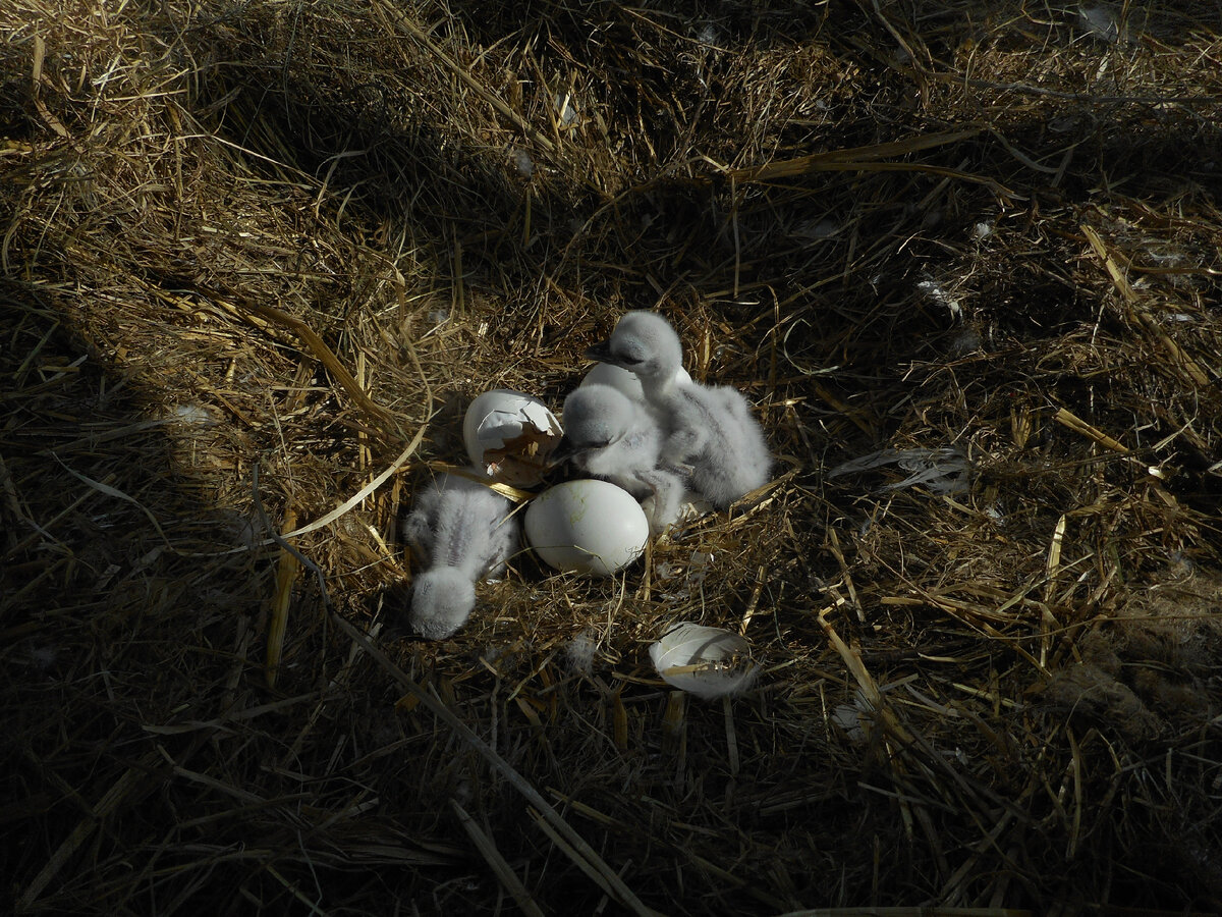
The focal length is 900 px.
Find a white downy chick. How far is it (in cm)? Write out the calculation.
Location: (690, 412)
Opposite edges: (619, 319), (752, 488)
Size in the image = sqrt((752 - 619)^2 + (488 - 319)^2) = 215 px
Physical size: about 12.8 cm
Distance = focal length * physical size / size in the image = 900 * 12.8 / 215 = 53.6 cm
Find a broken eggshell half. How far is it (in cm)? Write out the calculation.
Location: (704, 660)
Opposite edges: (649, 648), (758, 672)
Size in the image = sqrt((758 - 649)^2 + (672 - 648)^2) = 112 px
Physical size: about 5.9 cm
Distance = focal length * physical size / size in the image = 900 * 5.9 / 112 = 47.4 cm
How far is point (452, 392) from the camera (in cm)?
58.4
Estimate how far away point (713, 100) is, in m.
0.640
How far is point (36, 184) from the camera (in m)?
0.521
